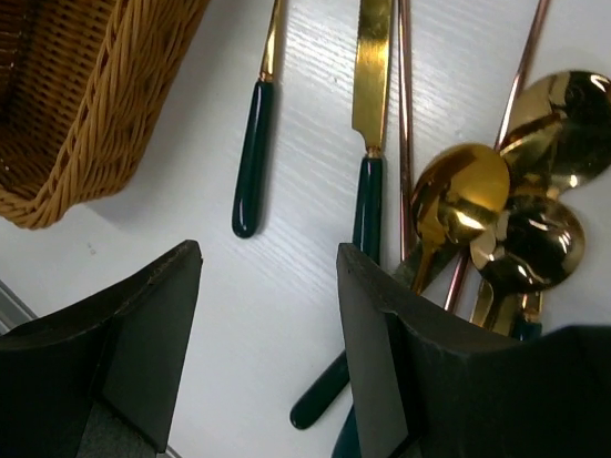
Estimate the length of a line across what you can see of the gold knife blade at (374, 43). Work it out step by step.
Real size ≈ 1.5 cm
Edges: (357, 42), (389, 44)
Apparent size = √((389 − 357)² + (44 − 42)²) = 32 px
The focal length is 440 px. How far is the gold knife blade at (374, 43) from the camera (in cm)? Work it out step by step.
Depth = focal length × real size ÷ apparent size = 440 × 1.5 ÷ 32 = 20.6 cm
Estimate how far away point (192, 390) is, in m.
0.273
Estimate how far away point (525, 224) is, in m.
0.164
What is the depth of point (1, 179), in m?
0.243
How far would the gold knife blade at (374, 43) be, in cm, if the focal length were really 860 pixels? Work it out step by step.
Depth = focal length × real size ÷ apparent size = 860 × 1.5 ÷ 32 = 40.3 cm
